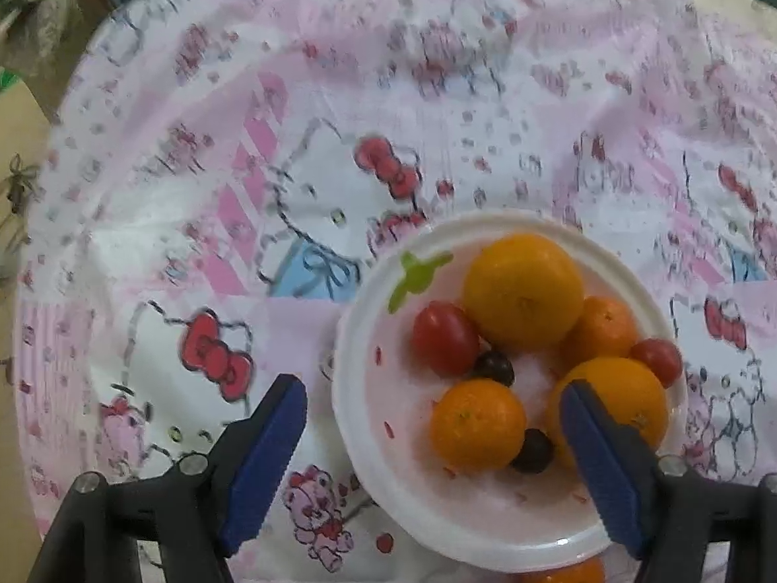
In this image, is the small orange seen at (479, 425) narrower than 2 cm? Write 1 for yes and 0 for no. 0
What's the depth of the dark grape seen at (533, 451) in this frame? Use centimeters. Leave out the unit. 18.3
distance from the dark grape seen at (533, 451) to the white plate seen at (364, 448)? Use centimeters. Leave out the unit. 8.3
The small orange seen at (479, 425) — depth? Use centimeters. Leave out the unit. 17.1
